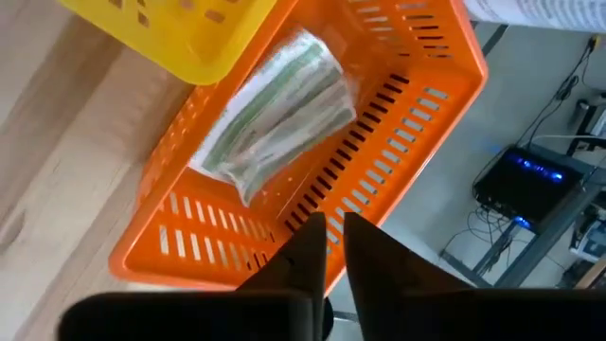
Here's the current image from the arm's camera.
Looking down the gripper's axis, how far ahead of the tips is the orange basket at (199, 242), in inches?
0.7 in.
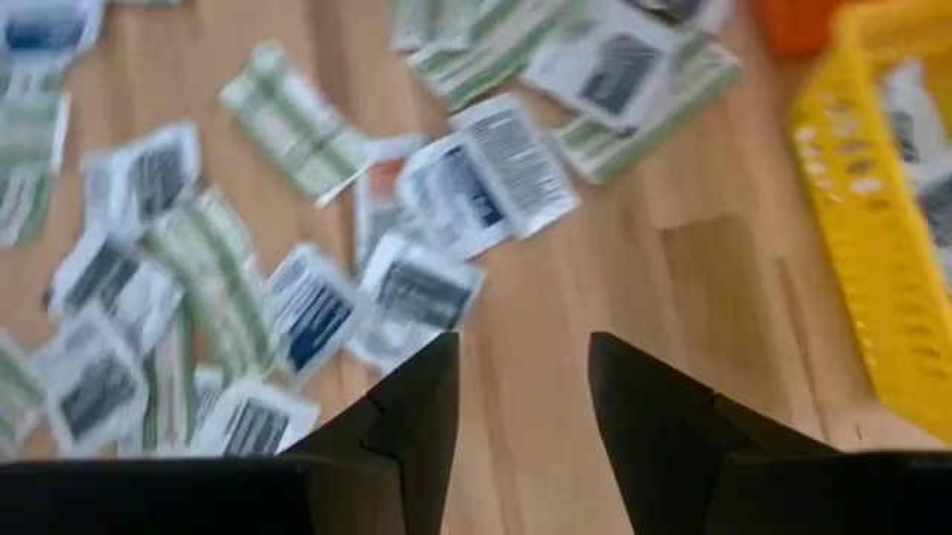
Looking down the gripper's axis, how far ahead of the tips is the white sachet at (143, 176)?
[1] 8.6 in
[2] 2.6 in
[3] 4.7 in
3
